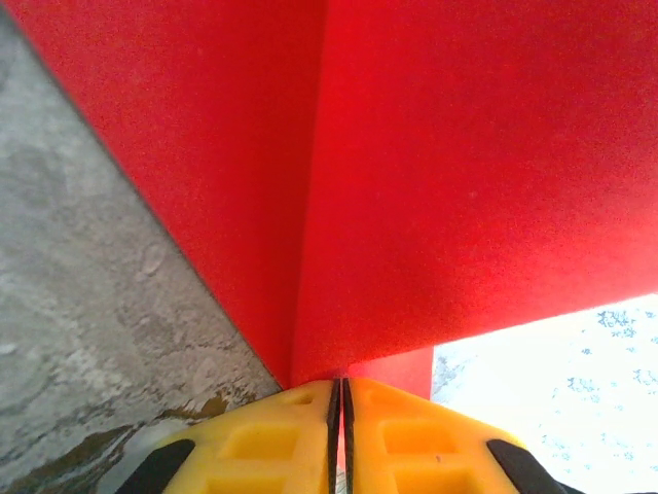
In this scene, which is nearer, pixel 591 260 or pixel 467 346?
pixel 591 260

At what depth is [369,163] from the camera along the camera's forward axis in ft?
0.228

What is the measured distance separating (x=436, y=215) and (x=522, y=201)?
16 mm

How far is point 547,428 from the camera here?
61.4 cm

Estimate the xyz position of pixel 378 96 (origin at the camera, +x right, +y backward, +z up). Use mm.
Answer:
(7, -65, 24)

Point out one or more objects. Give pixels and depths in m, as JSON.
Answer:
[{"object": "paper", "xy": [432, 154], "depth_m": 0.072}]

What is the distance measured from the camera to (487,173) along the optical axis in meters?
0.074

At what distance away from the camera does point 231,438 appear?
0.065m

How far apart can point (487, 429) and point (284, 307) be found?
40mm

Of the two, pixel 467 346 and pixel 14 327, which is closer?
pixel 14 327

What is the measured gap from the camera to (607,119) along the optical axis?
2.77 inches

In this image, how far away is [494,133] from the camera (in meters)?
0.072

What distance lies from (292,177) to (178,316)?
27 mm

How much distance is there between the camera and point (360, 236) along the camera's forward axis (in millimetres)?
74

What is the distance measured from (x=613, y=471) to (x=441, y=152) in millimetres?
709

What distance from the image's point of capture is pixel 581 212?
75mm

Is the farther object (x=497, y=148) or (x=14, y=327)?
(x=497, y=148)

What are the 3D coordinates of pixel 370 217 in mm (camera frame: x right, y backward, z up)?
(7, -74, 5)
